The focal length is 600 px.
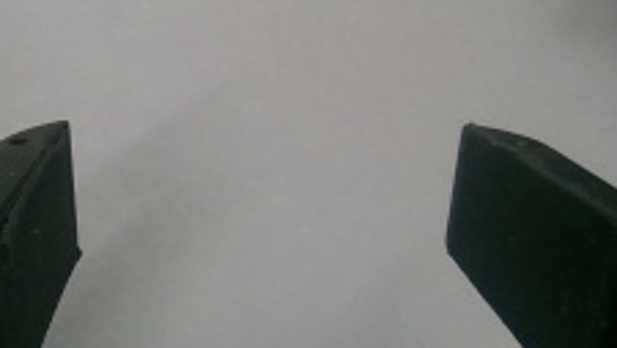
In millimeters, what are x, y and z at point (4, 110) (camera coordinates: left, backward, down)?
(78, -143, -16)

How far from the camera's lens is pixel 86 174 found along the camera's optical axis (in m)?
0.148

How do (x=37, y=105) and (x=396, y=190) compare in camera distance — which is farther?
(x=396, y=190)

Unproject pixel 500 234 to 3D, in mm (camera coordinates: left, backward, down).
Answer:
(-28, -97, 9)

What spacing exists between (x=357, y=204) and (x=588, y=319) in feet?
0.359

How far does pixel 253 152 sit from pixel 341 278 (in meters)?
0.044

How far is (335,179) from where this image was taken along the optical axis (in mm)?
188

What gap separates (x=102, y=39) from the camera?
0.167 m

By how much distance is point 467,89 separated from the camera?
0.239 metres

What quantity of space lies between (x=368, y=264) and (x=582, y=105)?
0.143m

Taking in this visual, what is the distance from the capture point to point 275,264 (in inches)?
6.50

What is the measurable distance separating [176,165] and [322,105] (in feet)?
0.190

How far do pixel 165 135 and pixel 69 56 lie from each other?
0.117ft

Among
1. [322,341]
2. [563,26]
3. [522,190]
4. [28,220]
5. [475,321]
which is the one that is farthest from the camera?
[563,26]

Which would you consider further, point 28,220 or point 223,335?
point 223,335

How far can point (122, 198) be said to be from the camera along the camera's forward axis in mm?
150

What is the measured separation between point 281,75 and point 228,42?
2.0 cm

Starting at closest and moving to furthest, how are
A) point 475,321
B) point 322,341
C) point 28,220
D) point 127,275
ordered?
point 28,220 → point 127,275 → point 322,341 → point 475,321

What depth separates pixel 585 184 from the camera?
0.086m

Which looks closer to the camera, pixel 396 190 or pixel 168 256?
pixel 168 256

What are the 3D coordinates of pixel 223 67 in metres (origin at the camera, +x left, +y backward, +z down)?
(0.027, -0.185, -0.034)

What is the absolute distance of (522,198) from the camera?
0.093 m

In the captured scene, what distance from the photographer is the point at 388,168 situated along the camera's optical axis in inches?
7.91
